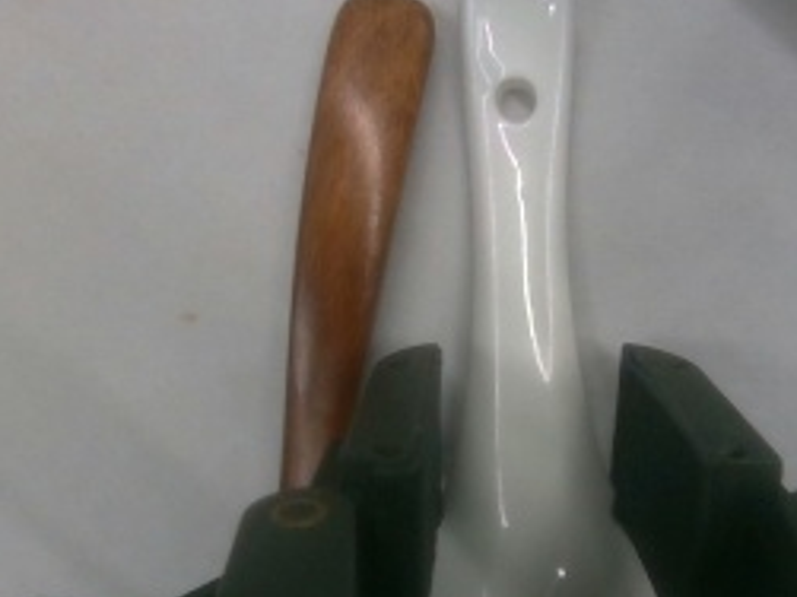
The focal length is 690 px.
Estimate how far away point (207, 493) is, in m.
0.116
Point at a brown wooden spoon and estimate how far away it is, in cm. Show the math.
Location: (341, 242)
Edges: (299, 232), (390, 250)
Size in the image = sqrt((390 - 299)^2 + (250 - 232)^2) = 93 px
Real size: about 1.4 cm
Distance from the camera = focal length * real size / size in the image = 690 * 1.4 / 93 = 10.4 cm
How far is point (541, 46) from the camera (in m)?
0.110
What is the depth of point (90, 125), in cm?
11.4
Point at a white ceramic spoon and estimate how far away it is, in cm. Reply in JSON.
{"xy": [528, 369], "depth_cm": 9.5}
